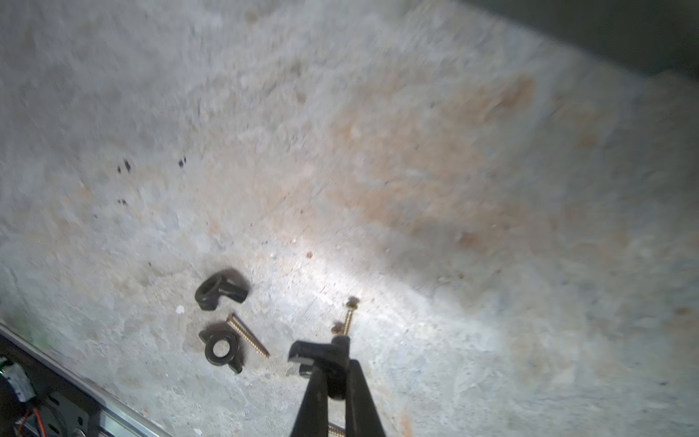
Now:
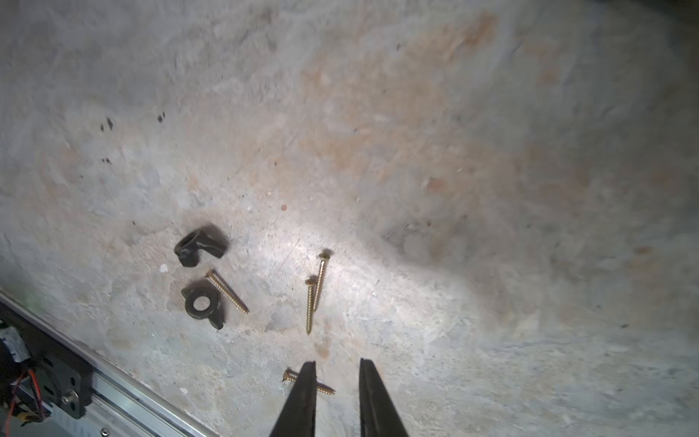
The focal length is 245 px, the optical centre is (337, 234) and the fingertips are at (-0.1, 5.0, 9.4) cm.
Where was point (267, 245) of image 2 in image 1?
[290, 291]
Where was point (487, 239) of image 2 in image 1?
[522, 294]
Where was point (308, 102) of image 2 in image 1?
[337, 154]
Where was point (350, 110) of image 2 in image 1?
[381, 164]
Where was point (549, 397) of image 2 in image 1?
out of view
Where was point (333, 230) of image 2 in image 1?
[360, 279]
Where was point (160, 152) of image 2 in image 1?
[179, 196]
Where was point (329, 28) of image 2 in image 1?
[361, 84]
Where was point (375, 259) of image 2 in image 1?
[404, 309]
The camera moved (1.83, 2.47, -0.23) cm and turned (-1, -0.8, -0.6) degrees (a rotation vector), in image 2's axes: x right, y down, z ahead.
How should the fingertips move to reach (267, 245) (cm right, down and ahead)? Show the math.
Match in image 1: (290, 291)
Lens distortion: small, but non-square pixels can throw off triangulation
Depth by eye ≈ 16.3 cm
Right of the camera = (x − centre x) × depth ÷ focal length = (267 − 337) × 16.3 ÷ 245 = -4.7 cm
Down from the camera = (y − centre y) × depth ÷ focal length = (245 − 234) × 16.3 ÷ 245 = 0.7 cm
From the fingertips = (right, down, depth) − fingertips = (-4.7, 0.7, 16.3) − (-0.1, 5.0, 9.4) = (-4.6, -4.3, 6.9) cm
Between the fingers? no
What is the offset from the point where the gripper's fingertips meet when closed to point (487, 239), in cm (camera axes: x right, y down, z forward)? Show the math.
Match in image 1: (522, 294)
Lens distortion: small
Without the rotation = (522, 294) rotated by (1, 0.8, 0.6) degrees = (526, 292)
Disparity in y = 292 − 239 = 53 px
Pixels from centre = 292 − 234 = 58 px
Depth = (focal length × move down − pixels from centre × move ahead) ÷ disparity = (245 × 2.47 − 58 × (-0.23)) ÷ 53 = (605.15 − (-13.34)) ÷ 53 = 618.49 ÷ 53 = 11.7 cm
Right of the camera = (x − centre x) × depth ÷ focal length = (487 − 337) × 11.7 ÷ 245 = 7.2 cm
Down from the camera = (y − centre y) × depth ÷ focal length = (239 − 234) × 11.7 ÷ 245 = 0.2 cm
From the fingertips = (right, down, depth) − fingertips = (7.2, 0.2, 11.7) − (-0.1, 5.0, 9.4) = (7.3, -4.8, 2.3) cm
Between the fingers? no
